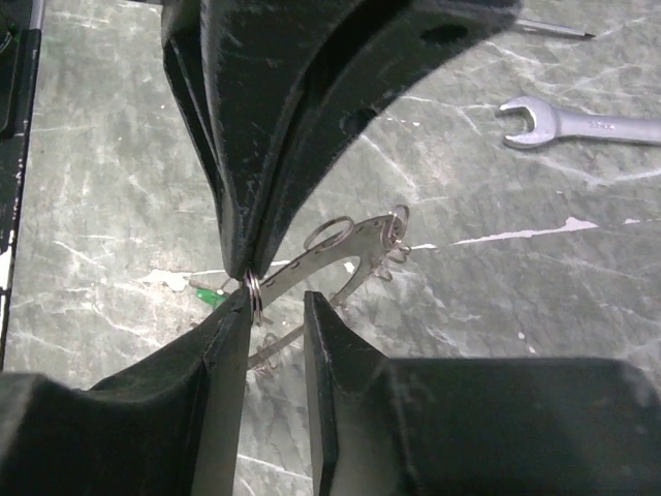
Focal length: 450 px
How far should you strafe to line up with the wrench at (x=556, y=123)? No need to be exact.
right: 20 centimetres
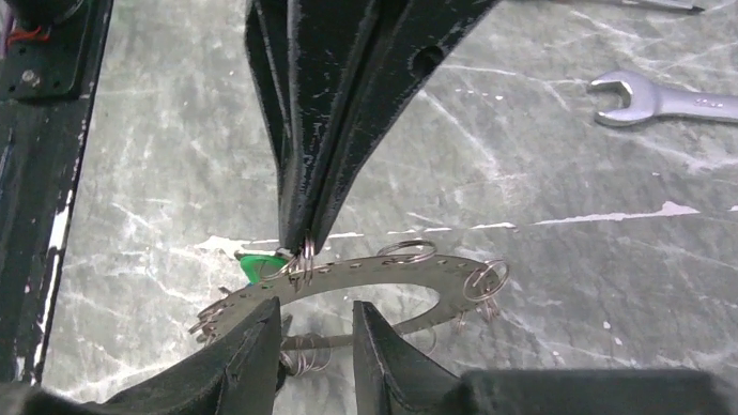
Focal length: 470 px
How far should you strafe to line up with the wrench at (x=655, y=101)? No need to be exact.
right: 22 centimetres
